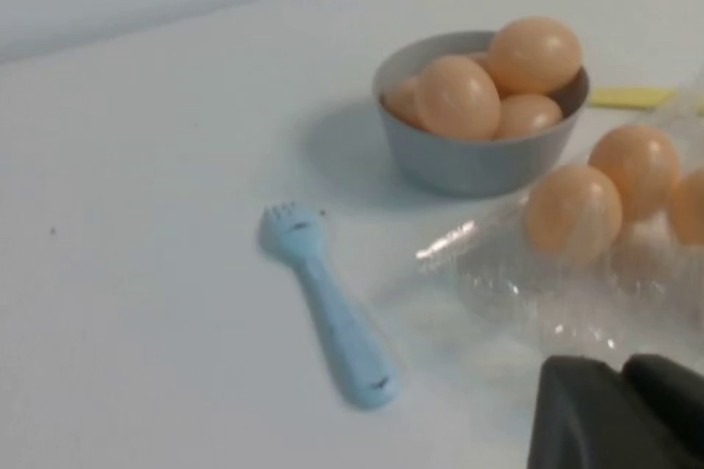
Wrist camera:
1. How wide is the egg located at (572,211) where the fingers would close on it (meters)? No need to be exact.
0.04 meters
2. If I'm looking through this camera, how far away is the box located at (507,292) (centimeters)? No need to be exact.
44 centimeters
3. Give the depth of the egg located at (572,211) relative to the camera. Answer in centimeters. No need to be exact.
41 centimeters
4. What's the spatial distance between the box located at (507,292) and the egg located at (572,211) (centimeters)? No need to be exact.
6 centimeters
